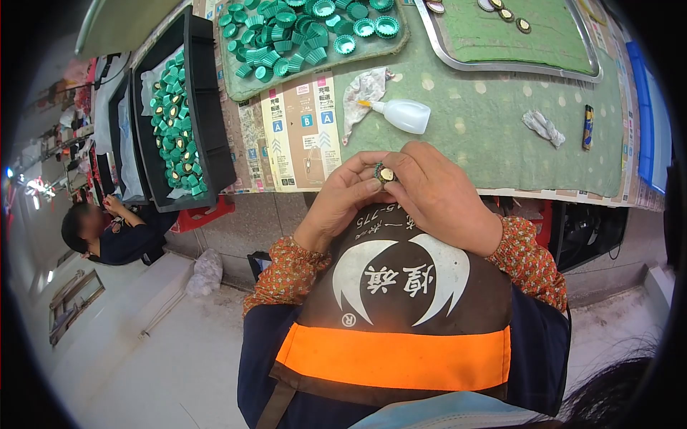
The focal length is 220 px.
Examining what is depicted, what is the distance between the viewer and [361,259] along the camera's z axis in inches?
10.42

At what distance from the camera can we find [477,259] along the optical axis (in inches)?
8.37

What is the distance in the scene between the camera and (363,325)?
206mm

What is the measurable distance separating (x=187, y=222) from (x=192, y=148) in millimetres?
1005

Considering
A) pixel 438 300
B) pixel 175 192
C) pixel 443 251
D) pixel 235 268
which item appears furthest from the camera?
pixel 235 268

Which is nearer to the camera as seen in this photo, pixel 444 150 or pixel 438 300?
pixel 438 300

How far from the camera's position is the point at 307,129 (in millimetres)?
342

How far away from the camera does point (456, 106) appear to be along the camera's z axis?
0.262 metres

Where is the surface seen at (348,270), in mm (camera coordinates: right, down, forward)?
(3, 65, 254)

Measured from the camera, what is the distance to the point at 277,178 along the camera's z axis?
0.399 m

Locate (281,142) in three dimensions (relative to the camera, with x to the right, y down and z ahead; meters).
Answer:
(-0.114, -0.129, 0.365)

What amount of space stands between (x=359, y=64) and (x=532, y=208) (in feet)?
3.903

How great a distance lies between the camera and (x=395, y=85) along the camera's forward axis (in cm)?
27.5

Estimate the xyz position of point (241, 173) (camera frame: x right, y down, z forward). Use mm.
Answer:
(-221, -88, 425)

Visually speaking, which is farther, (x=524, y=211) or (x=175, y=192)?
(x=524, y=211)

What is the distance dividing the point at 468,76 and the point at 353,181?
0.237 m

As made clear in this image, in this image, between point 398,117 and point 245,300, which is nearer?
point 398,117

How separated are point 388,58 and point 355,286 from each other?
313 millimetres

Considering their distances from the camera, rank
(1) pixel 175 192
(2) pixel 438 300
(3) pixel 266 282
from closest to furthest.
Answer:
1. (2) pixel 438 300
2. (3) pixel 266 282
3. (1) pixel 175 192

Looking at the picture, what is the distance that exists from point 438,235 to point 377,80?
0.227 m

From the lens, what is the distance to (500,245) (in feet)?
0.676

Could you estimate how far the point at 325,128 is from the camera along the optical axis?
0.332 metres

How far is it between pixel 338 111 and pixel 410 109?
0.364 feet
